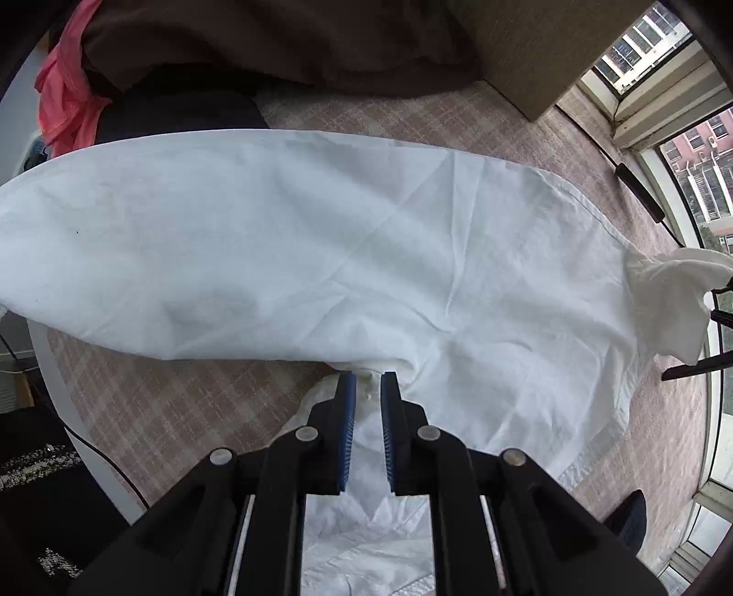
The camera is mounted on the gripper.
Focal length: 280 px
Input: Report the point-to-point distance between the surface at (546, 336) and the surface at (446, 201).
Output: 152 millimetres
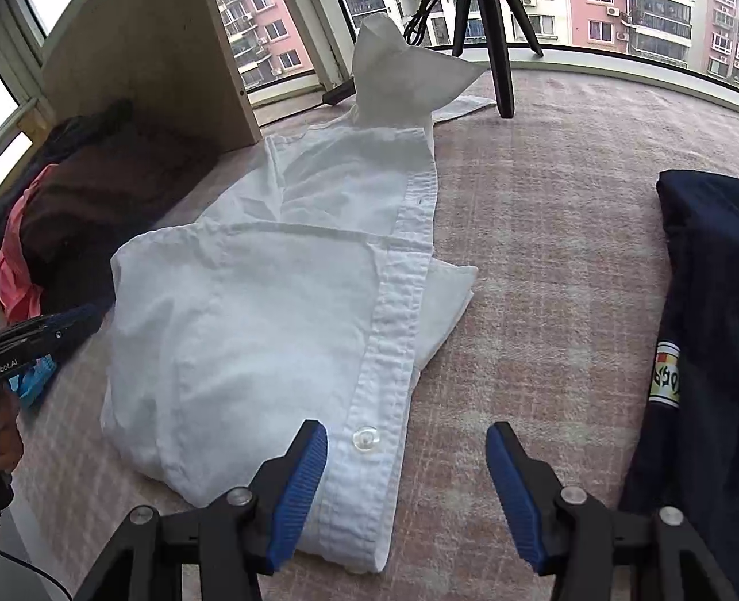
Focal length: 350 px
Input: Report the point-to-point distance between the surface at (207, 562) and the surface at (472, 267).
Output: 185 millimetres
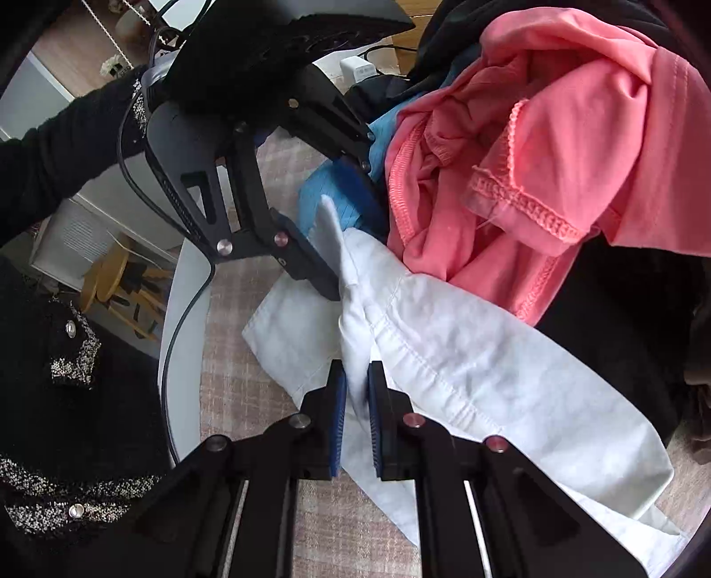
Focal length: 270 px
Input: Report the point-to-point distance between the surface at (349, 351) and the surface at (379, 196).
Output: 104 millimetres
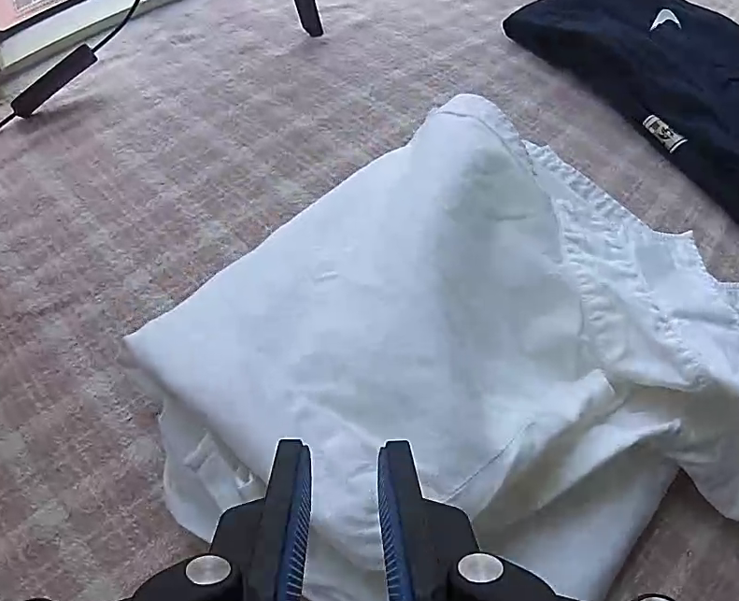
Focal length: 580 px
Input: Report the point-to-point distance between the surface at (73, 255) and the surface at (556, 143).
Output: 305 millimetres
